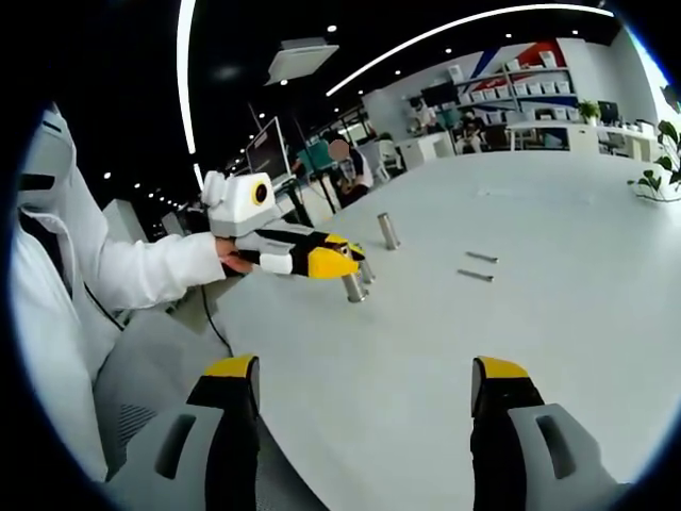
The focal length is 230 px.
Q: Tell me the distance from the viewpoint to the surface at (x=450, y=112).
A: About 325 cm
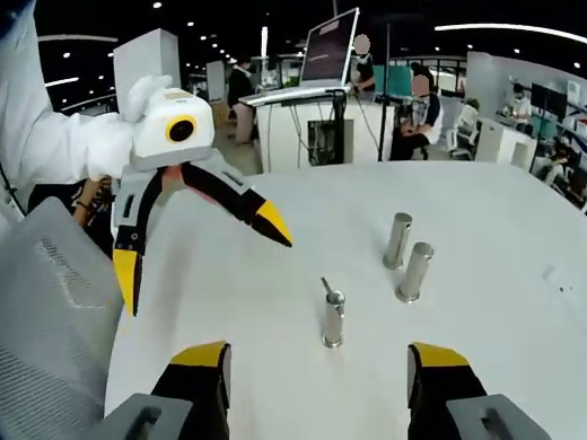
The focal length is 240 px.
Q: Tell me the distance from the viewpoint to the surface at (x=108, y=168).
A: About 21 cm
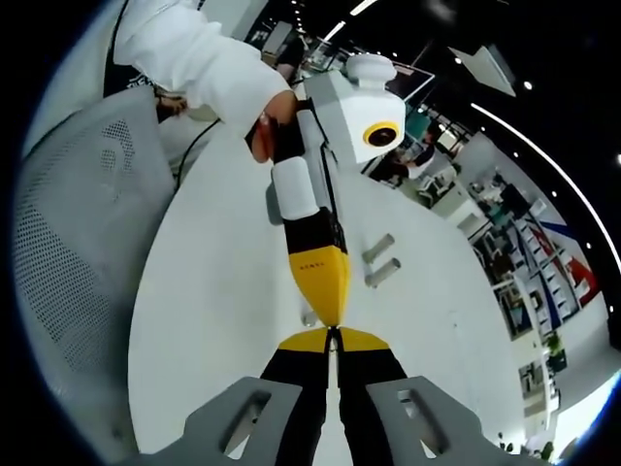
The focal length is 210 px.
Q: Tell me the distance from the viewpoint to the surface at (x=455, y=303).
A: About 45 cm
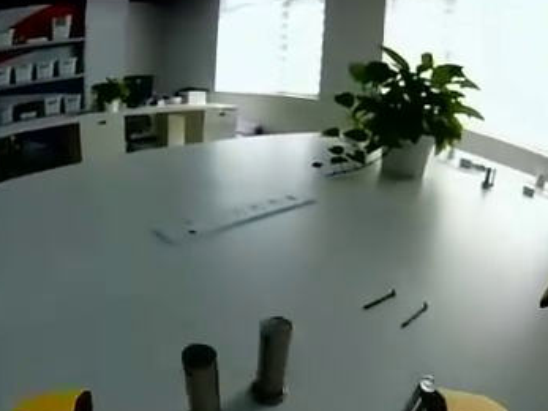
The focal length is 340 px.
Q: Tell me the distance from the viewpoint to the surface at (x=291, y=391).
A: About 21 cm
